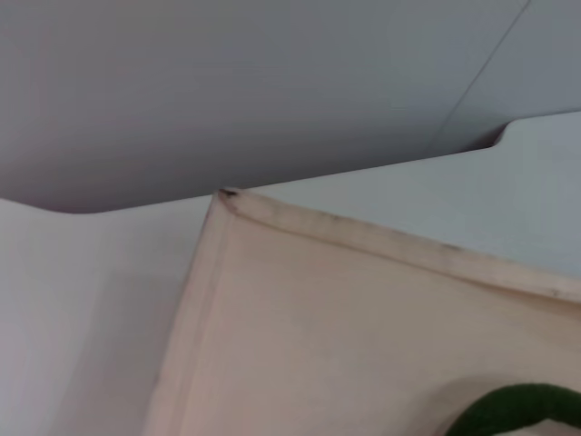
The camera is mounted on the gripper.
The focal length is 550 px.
1. Which of pixel (121, 90) and pixel (414, 174) is at the greater distance from the camera?
Pixel (414, 174)
2. Work out how far pixel (91, 288) is from the camera's viewpoint. A rough figure will do.
12 inches
3. Pixel (376, 118) and pixel (308, 77): which is further from the camera?
Pixel (376, 118)
4. From pixel (376, 118), how far is pixel (168, 123)? A rough figure will do.
6 inches
5. Estimate the true distance between pixel (91, 288) and pixel (121, 90). A rough figure will do.
4 inches
